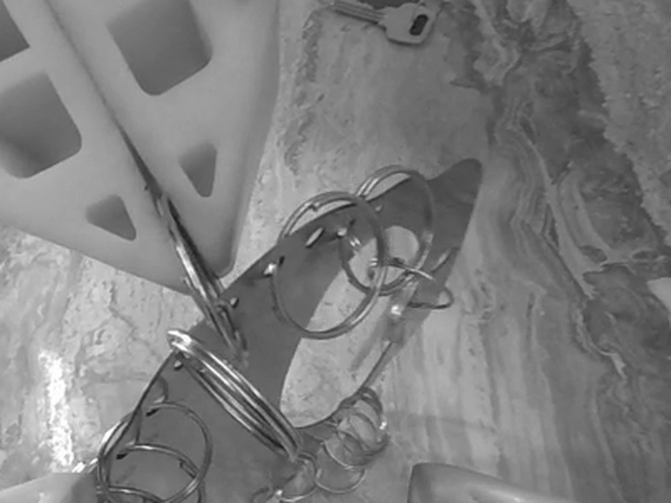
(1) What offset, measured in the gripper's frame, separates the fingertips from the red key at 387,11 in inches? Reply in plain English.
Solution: To get to the red key at 387,11: 2.8 inches to the right, 1.6 inches up and 11.2 inches forward.
